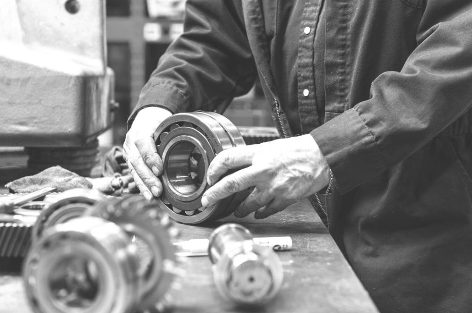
Operator: width of the jacket cuff at (349, 150)? Measure in mm.
Robot: About 93 millimeters.
Operator: what is distance of the jacket cuff at (349, 150) to the camera
Measure in mm.
Robot: About 958 millimeters.
